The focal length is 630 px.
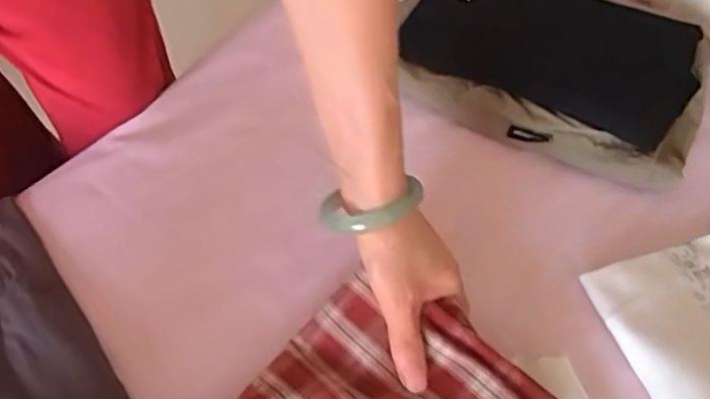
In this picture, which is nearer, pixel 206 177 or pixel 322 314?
pixel 322 314

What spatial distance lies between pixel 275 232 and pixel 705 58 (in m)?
0.406

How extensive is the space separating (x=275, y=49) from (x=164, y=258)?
24.1cm

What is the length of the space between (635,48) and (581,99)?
0.069 metres

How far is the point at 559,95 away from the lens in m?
0.558

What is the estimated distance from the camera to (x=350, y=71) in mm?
350

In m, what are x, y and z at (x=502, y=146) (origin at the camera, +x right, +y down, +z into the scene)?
(0.126, -0.044, 0.531)

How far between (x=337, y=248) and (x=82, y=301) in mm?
190

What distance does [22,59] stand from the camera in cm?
54.2

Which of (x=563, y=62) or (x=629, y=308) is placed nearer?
(x=629, y=308)

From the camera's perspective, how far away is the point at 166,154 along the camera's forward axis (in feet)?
1.818

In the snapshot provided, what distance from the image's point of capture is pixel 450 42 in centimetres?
60.3

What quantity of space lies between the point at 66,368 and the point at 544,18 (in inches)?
19.12

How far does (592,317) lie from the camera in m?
0.445

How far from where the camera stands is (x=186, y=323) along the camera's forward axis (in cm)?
46.7

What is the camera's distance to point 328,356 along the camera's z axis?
0.412 m

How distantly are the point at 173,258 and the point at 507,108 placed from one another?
298 millimetres

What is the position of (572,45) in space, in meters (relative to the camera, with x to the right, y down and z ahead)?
(0.196, -0.137, 0.566)

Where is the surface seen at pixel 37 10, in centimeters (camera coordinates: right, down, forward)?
(-23.5, -13.9, 50.1)

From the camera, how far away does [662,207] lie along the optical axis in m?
0.492

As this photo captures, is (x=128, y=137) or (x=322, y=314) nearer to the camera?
(x=322, y=314)
